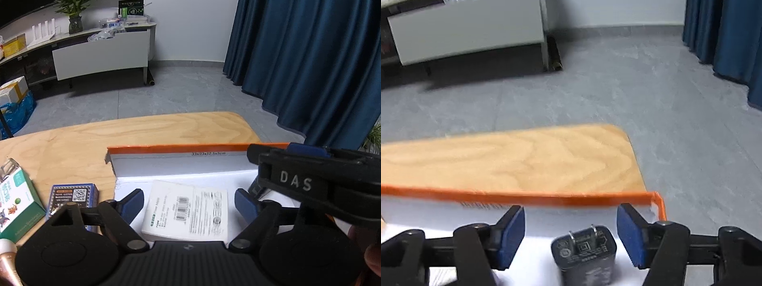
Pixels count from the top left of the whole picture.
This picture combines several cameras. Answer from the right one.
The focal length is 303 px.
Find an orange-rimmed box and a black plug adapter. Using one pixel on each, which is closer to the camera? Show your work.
Orange-rimmed box: at (511, 196), depth ≈ 18.6 cm
Black plug adapter: at (585, 261), depth ≈ 15.2 cm
Depths: 15.2 < 18.6
Closer: black plug adapter
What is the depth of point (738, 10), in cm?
97.0
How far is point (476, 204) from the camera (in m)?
0.192
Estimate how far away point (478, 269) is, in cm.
6.9
